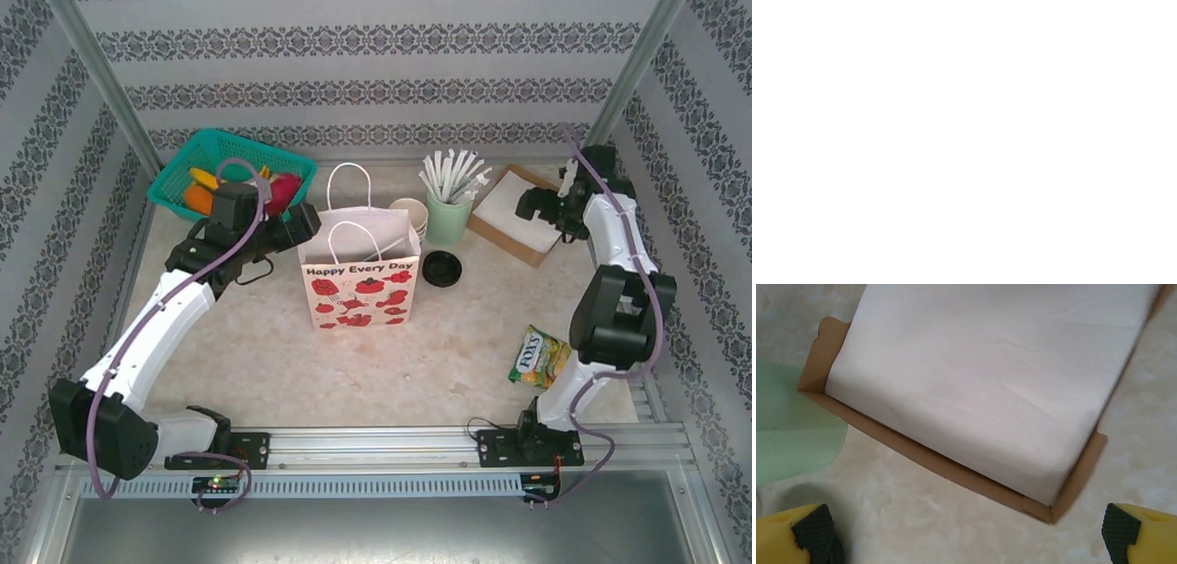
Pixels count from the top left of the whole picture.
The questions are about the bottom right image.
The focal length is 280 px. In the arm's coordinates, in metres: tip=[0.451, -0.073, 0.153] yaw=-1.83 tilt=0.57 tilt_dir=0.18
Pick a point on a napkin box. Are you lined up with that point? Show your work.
Napkin box: pixel (1002, 359)
Where the gripper would land: (1008, 470)
Error right in the picture: about -0.003 m
Error up in the picture: about 0.080 m
Picture right, in the arm's axes = (cos(yaw), sin(yaw)) = (cos(-1.83), sin(-1.83)) = (-0.256, -0.967)
Picture up, in the arm's axes = (-sin(yaw), cos(yaw)) = (0.967, -0.256)
Move = error right * picture right + error up * picture up = -0.003 * (-0.256, -0.967) + 0.080 * (0.967, -0.256) = (0.078, -0.018) m
New position = tip + move = (0.451, -0.073) + (0.078, -0.018) = (0.529, -0.091) m
Length of the move = sqrt(0.078^2 + (-0.018)^2) = 0.080 m
Lined up (within 0.02 m)? 0.080 >= 0.02, so no
